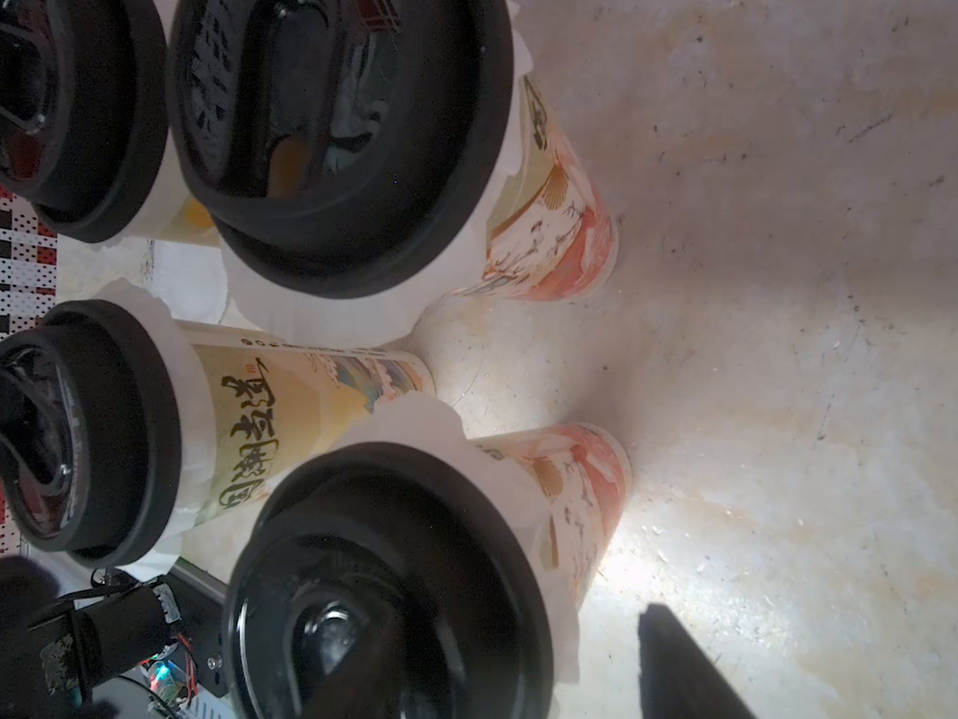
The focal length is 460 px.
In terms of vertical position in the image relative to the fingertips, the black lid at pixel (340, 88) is further up.
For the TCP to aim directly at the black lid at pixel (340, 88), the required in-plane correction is 3.8 cm to the left and 9.6 cm up.
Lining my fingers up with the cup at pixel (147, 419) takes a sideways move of 12.3 cm to the left.
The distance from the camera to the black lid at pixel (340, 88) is 9.7 cm.
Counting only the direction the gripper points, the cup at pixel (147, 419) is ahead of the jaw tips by 6.8 cm.
